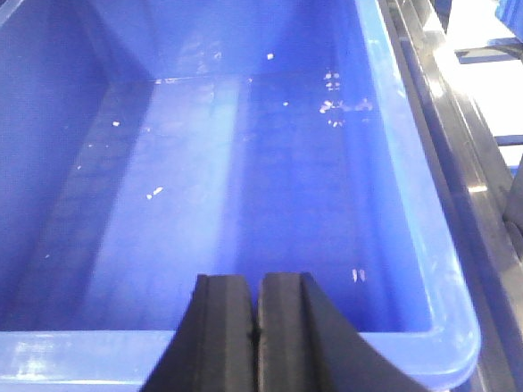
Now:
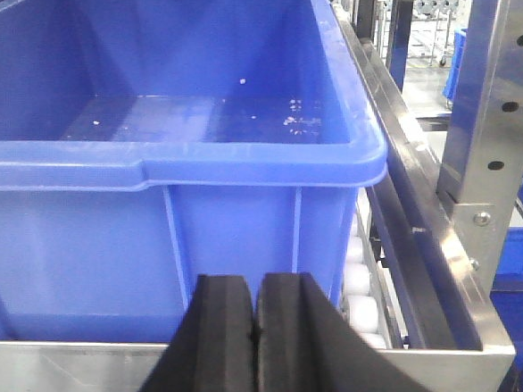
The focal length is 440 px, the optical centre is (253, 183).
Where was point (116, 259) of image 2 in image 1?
out of view
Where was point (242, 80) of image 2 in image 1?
[269, 55]
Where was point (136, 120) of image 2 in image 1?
[158, 116]
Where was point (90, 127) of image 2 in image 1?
[111, 130]
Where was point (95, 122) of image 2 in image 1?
[115, 124]
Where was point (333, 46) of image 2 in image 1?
[390, 101]
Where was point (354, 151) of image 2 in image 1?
[439, 345]
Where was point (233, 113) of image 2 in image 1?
[263, 100]
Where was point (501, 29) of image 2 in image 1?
out of view
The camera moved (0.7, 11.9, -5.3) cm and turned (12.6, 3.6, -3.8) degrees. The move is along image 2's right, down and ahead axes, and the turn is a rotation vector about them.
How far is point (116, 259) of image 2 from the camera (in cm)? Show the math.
Same point in image 1: out of view, so can't triangulate
Depth ≈ 26.2 cm
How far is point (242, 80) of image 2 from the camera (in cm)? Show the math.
Same point in image 1: (269, 55)
Lens distortion: small
With the camera's turn undone = (269, 55) rotated by (-12.6, -3.6, 3.8) degrees = (246, 156)
Disparity in y = 156 - 80 = 76 px
Pixels from centre = 156 - 183 = -27 px
Depth = (focal length · move down - pixels from centre · move ahead) / disparity = (440 · 11.9 - (-27) · (-5.3)) / 76 = (5236 - 143.1) / 76 = 5092.9 / 76 = 67.0 cm
